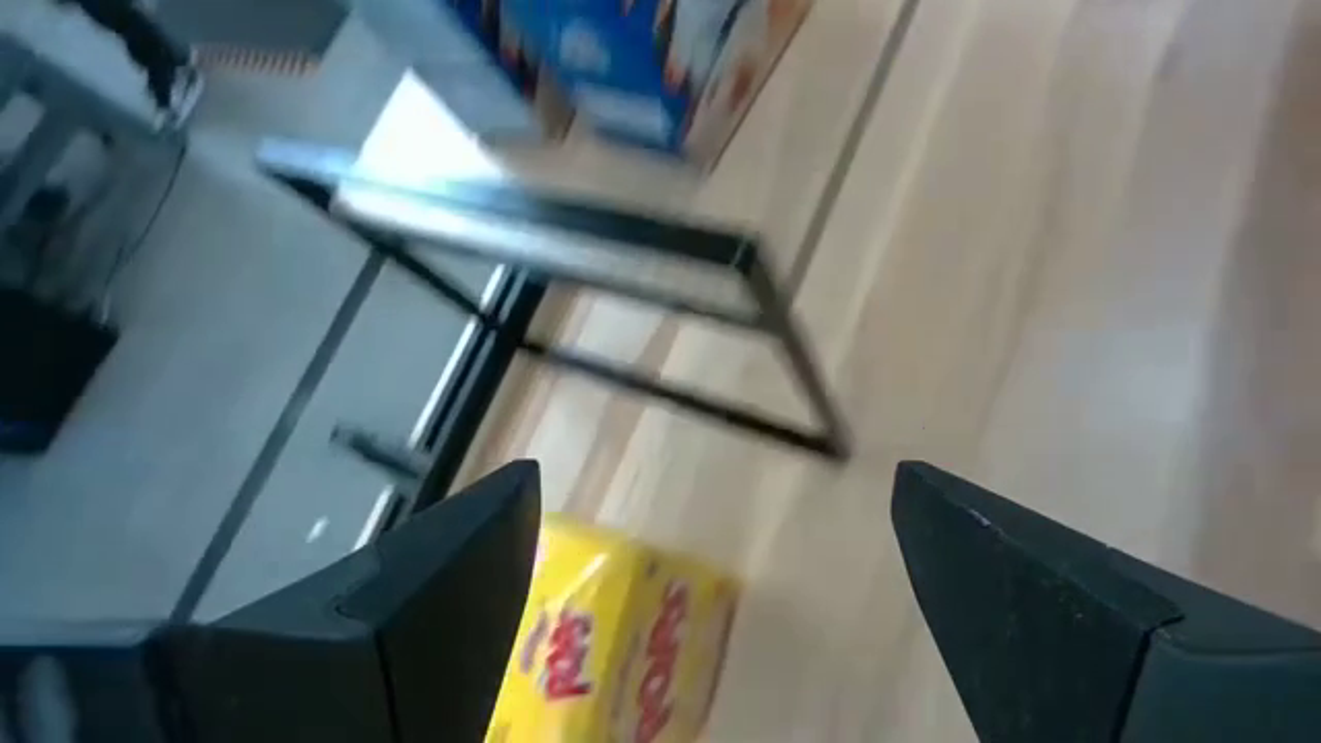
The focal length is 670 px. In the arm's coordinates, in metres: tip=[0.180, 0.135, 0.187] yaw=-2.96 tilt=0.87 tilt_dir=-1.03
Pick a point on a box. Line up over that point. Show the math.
Box: at (611, 677)
Going straight down, the gripper lands at: (883, 615)
Offset right in the picture: about -0.067 m
Offset up in the picture: about -0.025 m
Picture right, in the arm's axes = (cos(yaw), sin(yaw)) = (cos(-2.96), sin(-2.96)) = (-0.984, -0.181)
Picture up, in the arm's axes = (-sin(yaw), cos(yaw)) = (0.181, -0.984)
Move = offset right * picture right + offset up * picture up = -0.067 * (-0.984, -0.181) + (-0.025) * (0.181, -0.984) = (0.061, 0.037) m
Goal = tip + move = (0.180, 0.135) + (0.061, 0.037) = (0.241, 0.172) m
Distance to move = sqrt(0.061^2 + 0.037^2) = 0.071 m
Lined up before moving (within 0.02 m)? 0.071 >= 0.02, so no
